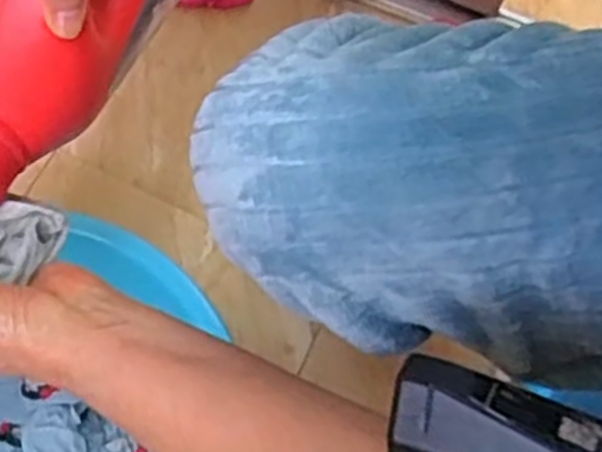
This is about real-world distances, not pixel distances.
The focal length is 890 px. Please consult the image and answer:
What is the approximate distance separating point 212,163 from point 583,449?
0.163 metres

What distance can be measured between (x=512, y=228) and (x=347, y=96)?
3.20 inches

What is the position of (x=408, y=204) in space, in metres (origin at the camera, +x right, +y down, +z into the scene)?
(0.038, -0.009, 0.358)

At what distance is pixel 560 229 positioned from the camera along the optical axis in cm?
38.6

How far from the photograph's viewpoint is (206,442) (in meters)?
0.366

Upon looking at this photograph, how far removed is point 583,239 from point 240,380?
14.6 cm

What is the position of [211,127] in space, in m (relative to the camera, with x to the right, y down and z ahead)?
(-0.038, -0.041, 0.377)

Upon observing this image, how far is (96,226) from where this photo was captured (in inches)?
28.85

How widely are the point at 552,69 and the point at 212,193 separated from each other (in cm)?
14.5

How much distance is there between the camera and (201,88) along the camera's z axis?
0.938 meters

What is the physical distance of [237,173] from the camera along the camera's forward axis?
365 mm

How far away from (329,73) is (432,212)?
6.5cm

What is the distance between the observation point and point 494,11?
0.993 meters

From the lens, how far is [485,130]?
1.202ft

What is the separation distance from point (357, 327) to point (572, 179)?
0.338 ft

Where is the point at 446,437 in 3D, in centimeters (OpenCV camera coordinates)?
(4.4, 6.7, 32.3)

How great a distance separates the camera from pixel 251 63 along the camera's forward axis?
0.375 metres

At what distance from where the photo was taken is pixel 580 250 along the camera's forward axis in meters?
0.395
